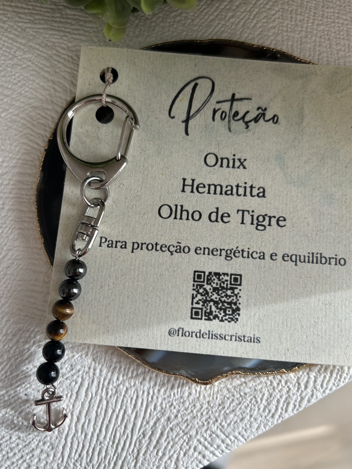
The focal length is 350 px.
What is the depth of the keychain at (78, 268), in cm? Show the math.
Edge pixels: (115, 95), (33, 426)
Physical span: about 12.1 cm
Span in pixels = sqrt((115 - 33)^2 + (426 - 95)^2) = 341 px
Depth = focal length * physical span / span in pixels = 350 * 12.1 / 341 = 12.4 cm
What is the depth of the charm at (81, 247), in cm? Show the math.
Edge pixels: (115, 97), (32, 424)
Physical span: about 12.0 cm
Span in pixels = sqrt((115 - 32)^2 + (424 - 97)^2) = 337 px
Depth = focal length * physical span / span in pixels = 350 * 12.0 / 337 = 12.5 cm
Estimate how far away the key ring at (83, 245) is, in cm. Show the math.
Edge pixels: (113, 96), (33, 425)
Physical span: about 12.0 cm
Span in pixels = sqrt((113 - 33)^2 + (425 - 96)^2) = 339 px
Depth = focal length * physical span / span in pixels = 350 * 12.0 / 339 = 12.4 cm
